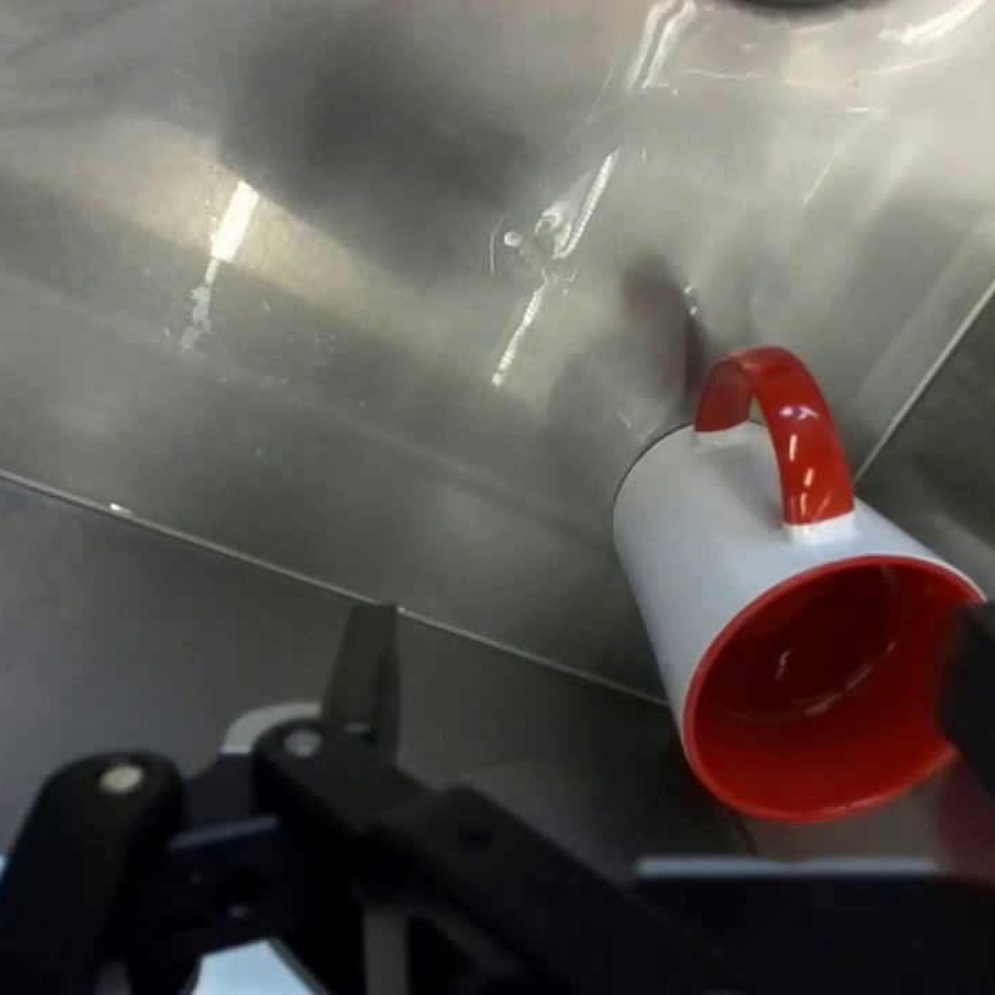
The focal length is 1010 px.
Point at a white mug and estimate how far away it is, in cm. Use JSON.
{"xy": [748, 529], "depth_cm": 28.6}
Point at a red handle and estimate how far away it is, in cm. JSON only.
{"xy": [760, 375], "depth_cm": 27.8}
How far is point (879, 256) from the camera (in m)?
0.34
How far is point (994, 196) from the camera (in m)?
0.33
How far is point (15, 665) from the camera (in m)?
0.26
